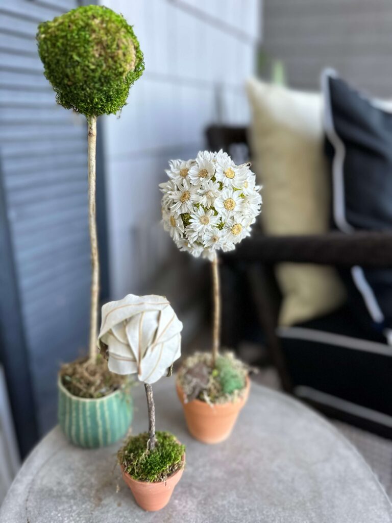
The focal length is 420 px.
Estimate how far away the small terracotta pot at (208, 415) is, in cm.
69.9
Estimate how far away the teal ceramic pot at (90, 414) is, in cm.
68.6
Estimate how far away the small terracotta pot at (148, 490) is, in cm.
56.9
